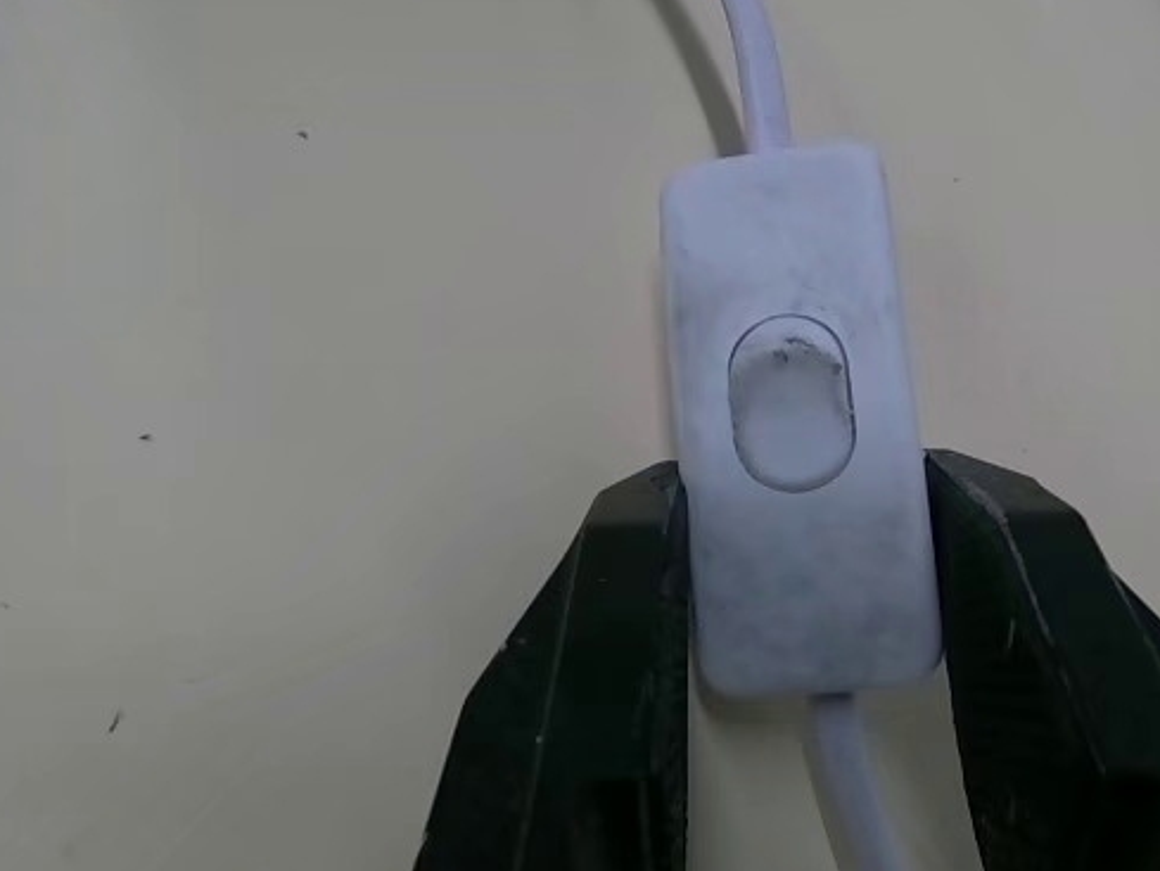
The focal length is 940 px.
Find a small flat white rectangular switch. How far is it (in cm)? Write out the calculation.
Pixel: (798, 444)
Opposite edges: (768, 154), (825, 692)
Apparent span = √((825 − 768)² + (692 − 154)²) = 541 px
Actual span ≈ 5.2 cm
Depth = focal length × actual span ÷ apparent span = 940 × 5.2 ÷ 541 = 9.0 cm
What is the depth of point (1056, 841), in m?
0.064
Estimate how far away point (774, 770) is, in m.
0.098
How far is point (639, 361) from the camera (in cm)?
11.2
